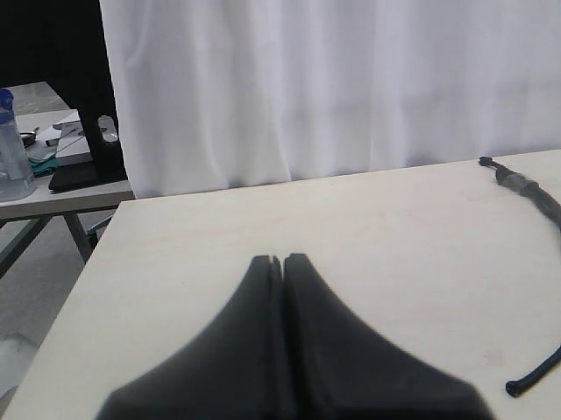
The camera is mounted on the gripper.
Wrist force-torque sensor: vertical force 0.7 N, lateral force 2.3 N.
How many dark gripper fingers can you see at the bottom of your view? I can see two gripper fingers.
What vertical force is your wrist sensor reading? 0.7 N
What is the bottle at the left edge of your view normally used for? Holding water or other drinks
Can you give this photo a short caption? Pale tabletop in front of a white curtain
Is the point @ (35, 197) nearer than 400 millimetres to the camera or not? Return a boolean. False
What's the z-distance of the point @ (513, 178) from the camera (mm)? Leave out the unit. 620
